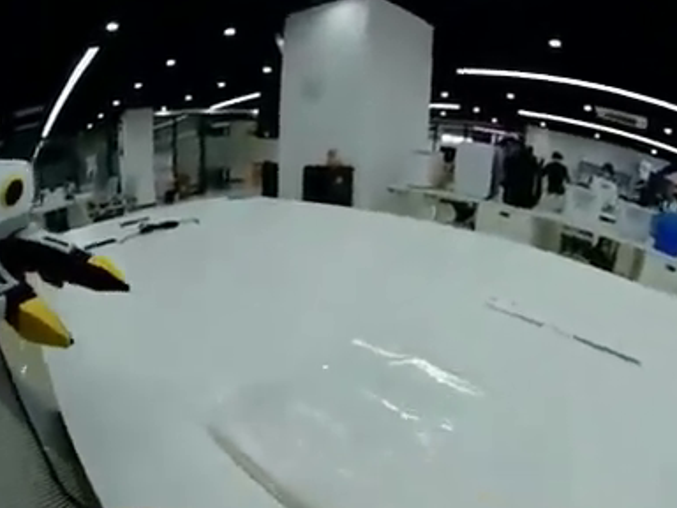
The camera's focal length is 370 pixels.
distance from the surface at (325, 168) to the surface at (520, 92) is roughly 376 cm
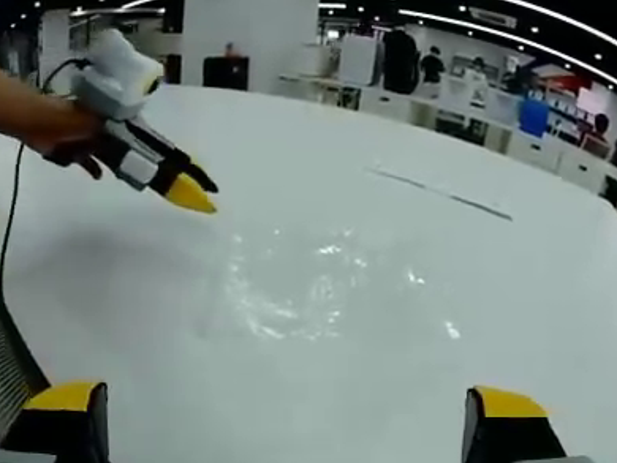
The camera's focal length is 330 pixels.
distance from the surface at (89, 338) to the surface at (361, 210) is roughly 37 cm
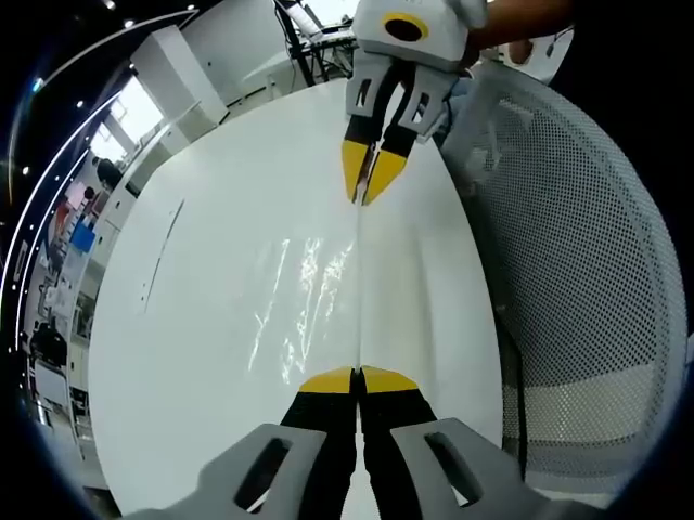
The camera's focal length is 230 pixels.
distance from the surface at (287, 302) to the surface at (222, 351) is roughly 12 cm
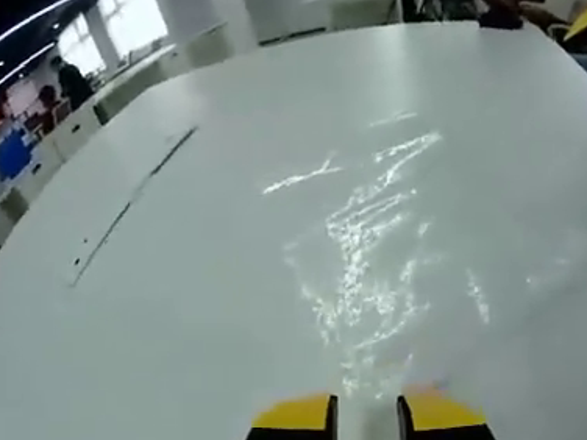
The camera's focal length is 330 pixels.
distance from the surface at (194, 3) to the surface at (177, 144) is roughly 412 cm
